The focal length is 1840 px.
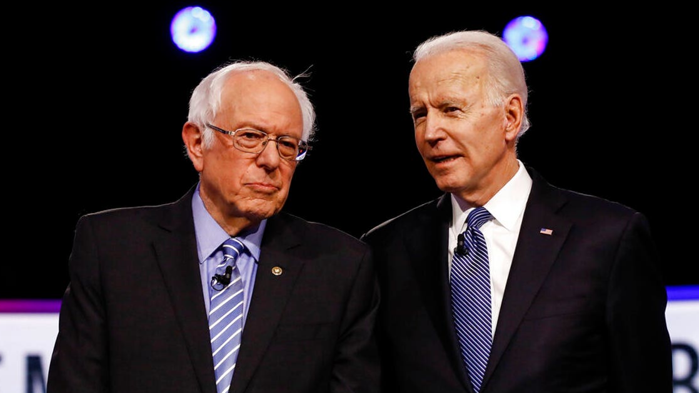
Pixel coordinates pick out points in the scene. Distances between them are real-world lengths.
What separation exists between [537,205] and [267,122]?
0.88 metres

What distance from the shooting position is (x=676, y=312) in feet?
22.4

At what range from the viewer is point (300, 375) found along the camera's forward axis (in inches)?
194

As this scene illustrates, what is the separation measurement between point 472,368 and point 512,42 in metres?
5.41

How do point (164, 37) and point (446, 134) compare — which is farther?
point (164, 37)

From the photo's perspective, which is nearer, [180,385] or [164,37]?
[180,385]

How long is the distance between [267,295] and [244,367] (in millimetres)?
290

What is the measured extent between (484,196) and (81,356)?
142cm

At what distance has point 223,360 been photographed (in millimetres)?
4828

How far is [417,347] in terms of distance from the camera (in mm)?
5350

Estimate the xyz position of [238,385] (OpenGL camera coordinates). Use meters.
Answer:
(-0.29, -0.49, -4.73)

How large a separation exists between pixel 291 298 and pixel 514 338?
2.05ft

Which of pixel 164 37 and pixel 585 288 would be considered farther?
pixel 164 37

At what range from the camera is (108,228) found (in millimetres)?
5045

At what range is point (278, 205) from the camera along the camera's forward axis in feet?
17.1

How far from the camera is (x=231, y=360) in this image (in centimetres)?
485

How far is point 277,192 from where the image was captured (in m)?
5.20

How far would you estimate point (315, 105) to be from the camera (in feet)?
36.6

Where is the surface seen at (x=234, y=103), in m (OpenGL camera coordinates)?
(-0.32, 0.26, -5.18)

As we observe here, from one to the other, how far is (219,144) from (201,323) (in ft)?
2.00

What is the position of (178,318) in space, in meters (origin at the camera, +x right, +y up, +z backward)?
(-0.45, -0.32, -4.83)
